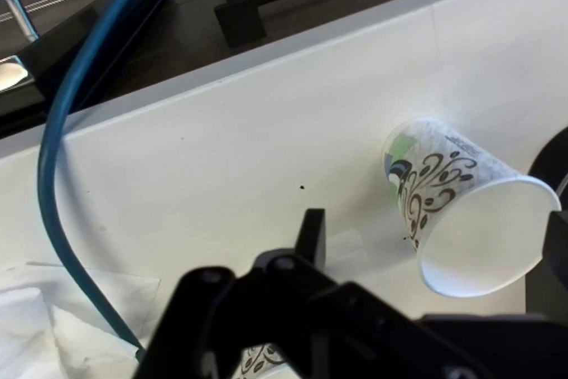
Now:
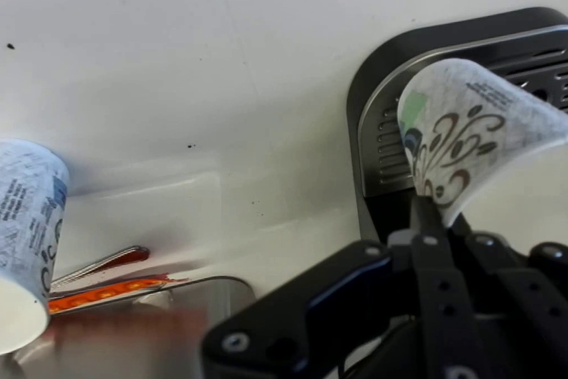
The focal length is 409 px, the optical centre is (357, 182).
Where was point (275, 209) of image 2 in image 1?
hidden
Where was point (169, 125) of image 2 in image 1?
[393, 227]
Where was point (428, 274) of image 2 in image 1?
on the gripper
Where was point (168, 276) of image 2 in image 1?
hidden
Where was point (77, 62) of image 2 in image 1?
[341, 192]
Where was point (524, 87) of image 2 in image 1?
out of view
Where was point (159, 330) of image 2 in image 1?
out of view
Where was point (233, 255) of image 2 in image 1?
hidden
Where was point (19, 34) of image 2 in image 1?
[308, 180]
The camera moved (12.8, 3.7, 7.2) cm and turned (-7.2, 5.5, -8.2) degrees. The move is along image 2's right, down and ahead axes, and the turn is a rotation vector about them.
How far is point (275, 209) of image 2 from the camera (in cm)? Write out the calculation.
Match in image 1: hidden, so can't triangulate
Depth ≈ 37.8 cm
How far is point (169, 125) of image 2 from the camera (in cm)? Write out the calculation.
Match in image 1: (393, 227)
Lens distortion: small
With the camera's turn undone = (393, 227) rotated by (7.2, -5.5, 8.2) degrees = (351, 177)
Shift in x = 351 - 169 = 182 px
Pixels from centre = 351 - 357 = -6 px
Depth = (focal length * move right - pixels from centre * move ahead) / shift = (409 * 12.8 - (-6) * 7.2) / 182 = (5235.2 - (-43.2)) / 182 = 5278.4 / 182 = 29.0 cm
